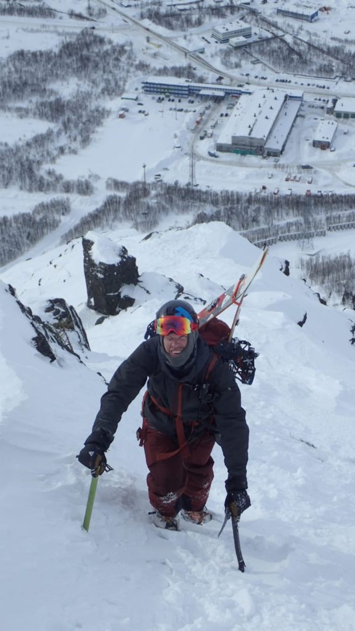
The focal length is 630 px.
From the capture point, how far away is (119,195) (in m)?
70.9

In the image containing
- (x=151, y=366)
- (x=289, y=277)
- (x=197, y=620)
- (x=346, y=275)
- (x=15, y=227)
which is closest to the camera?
(x=197, y=620)

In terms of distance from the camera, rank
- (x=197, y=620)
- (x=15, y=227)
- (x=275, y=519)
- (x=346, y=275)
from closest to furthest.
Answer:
(x=197, y=620), (x=275, y=519), (x=346, y=275), (x=15, y=227)

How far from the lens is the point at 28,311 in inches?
538

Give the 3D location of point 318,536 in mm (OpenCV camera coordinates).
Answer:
(1571, 2453, 7051)

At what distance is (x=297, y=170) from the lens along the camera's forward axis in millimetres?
75625

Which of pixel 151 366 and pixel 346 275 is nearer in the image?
pixel 151 366

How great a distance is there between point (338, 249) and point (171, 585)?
5607 cm

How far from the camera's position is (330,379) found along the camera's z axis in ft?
51.4

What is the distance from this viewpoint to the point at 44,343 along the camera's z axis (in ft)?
35.2

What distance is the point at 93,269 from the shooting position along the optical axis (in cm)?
2720

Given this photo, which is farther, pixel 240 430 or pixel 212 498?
pixel 212 498

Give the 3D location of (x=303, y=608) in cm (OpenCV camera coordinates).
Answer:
(102, 238, 516)

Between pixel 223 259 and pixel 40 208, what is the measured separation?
4219 cm

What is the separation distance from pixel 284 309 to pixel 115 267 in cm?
819

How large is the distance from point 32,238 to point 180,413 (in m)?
59.6

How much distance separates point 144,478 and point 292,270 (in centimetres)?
4851

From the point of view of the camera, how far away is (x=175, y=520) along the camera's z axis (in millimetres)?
6246

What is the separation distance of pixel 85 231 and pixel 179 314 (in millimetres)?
58784

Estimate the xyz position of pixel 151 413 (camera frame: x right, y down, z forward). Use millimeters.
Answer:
(-236, 907, 5855)

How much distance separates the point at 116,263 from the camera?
88.6ft

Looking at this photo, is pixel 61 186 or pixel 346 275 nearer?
pixel 346 275

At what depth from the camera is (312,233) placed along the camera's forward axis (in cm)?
6112
